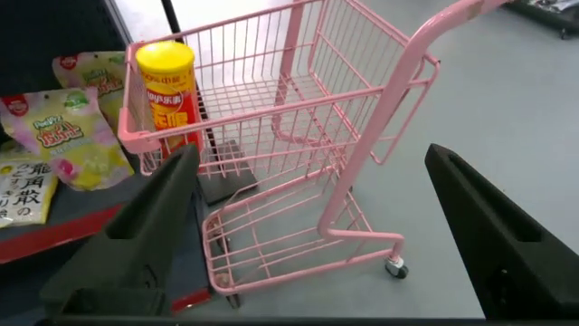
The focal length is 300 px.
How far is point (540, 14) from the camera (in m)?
2.125
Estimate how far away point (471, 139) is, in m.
1.384
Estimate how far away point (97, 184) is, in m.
0.622
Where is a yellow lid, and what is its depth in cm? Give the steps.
Location: (164, 57)
Edges: (136, 57), (194, 57)
Size in the image = 194 - 136 = 58 px
Physical size: about 6.9 cm
Distance = focal length * physical size / size in the image = 300 * 6.9 / 58 = 35.7 cm
